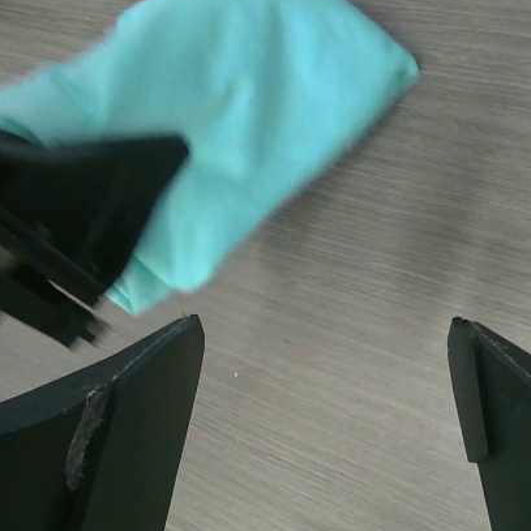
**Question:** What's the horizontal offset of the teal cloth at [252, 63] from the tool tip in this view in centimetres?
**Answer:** 4 cm left.

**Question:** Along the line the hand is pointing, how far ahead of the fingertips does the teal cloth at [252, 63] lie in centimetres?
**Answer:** 16 cm.

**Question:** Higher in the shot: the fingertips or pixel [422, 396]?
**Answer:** The fingertips.

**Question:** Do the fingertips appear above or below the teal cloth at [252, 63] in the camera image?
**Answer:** Below.

